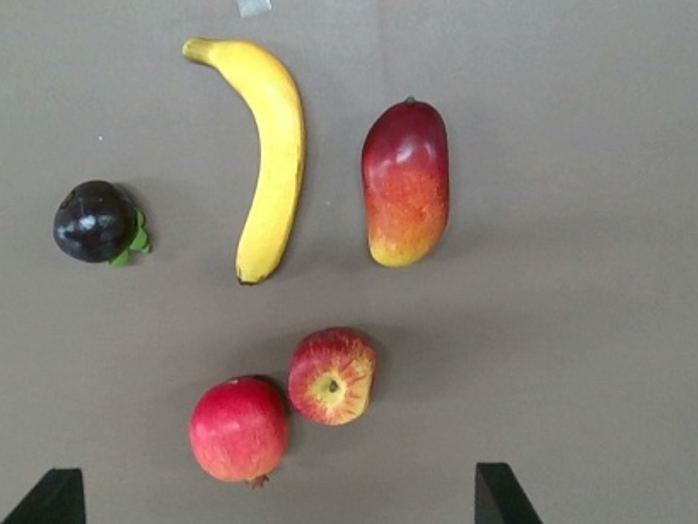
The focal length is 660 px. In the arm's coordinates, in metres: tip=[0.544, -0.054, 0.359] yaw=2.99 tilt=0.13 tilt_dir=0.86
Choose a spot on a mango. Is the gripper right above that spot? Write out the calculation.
Mango: at (407, 180)
Where the gripper would land: (345, 217)
Error right in the picture ~ 0.045 m
Error up in the picture ~ 0.036 m
Picture right, in the arm's axes = (cos(yaw), sin(yaw)) = (cos(2.99), sin(2.99)) = (-0.989, 0.151)
Picture up, in the arm's axes = (-sin(yaw), cos(yaw)) = (-0.151, -0.989)
Move = error right * picture right + error up * picture up = 0.045 * (-0.989, 0.151) + 0.036 * (-0.151, -0.989) = (-0.050, -0.029) m
Target = tip + move = (0.544, -0.054) + (-0.050, -0.029) = (0.494, -0.083) m
Length of the move = sqrt((-0.050)**2 + (-0.029)**2) = 0.058 m
Lined up (within 0.02 m)? 0.058 >= 0.02, so no
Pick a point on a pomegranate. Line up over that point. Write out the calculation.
Pomegranate: at (238, 429)
Where the gripper would land: (345, 217)
Error right in the picture ~ -0.080 m
Error up in the picture ~ -0.148 m
Picture right, in the arm's axes = (cos(yaw), sin(yaw)) = (cos(2.99), sin(2.99)) = (-0.989, 0.151)
Picture up, in the arm's axes = (-sin(yaw), cos(yaw)) = (-0.151, -0.989)
Move = error right * picture right + error up * picture up = -0.080 * (-0.989, 0.151) + (-0.148) * (-0.151, -0.989) = (0.101, 0.134) m
Target = tip + move = (0.544, -0.054) + (0.101, 0.134) = (0.645, 0.080) m
Length of the move = sqrt(0.101**2 + 0.134**2) = 0.168 m
Already lined up (within 0.02 m)? 0.168 >= 0.02, so no
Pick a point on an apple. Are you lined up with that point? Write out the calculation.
Apple: at (335, 376)
Where the gripper would land: (345, 217)
Error right in the picture ~ -0.006 m
Error up in the picture ~ -0.106 m
Picture right, in the arm's axes = (cos(yaw), sin(yaw)) = (cos(2.99), sin(2.99)) = (-0.989, 0.151)
Picture up, in the arm's axes = (-sin(yaw), cos(yaw)) = (-0.151, -0.989)
Move = error right * picture right + error up * picture up = -0.006 * (-0.989, 0.151) + (-0.106) * (-0.151, -0.989) = (0.022, 0.104) m
Target = tip + move = (0.544, -0.054) + (0.022, 0.104) = (0.566, 0.050) m
Length of the move = sqrt(0.022**2 + 0.104**2) = 0.106 m
Lined up (within 0.02 m)? 0.106 >= 0.02, so no
